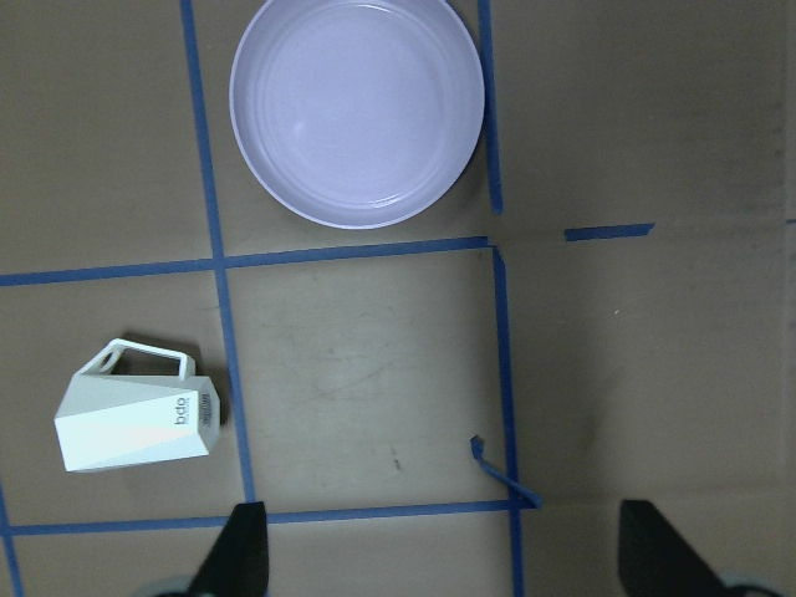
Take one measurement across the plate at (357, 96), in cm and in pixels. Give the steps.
Actual size: about 19.8 cm
Edges: (231, 114), (481, 114)
Size in pixels = 481 - 231 = 250 px
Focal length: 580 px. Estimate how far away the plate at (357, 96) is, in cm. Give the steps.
Distance = focal length * actual size / size in pixels = 580 * 19.8 / 250 = 45.9 cm
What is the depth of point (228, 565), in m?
0.115
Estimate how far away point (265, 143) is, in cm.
46.9
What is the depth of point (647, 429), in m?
0.506
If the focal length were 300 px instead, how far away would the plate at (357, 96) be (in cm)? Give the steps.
Distance = focal length * actual size / size in pixels = 300 * 19.8 / 250 = 23.8 cm
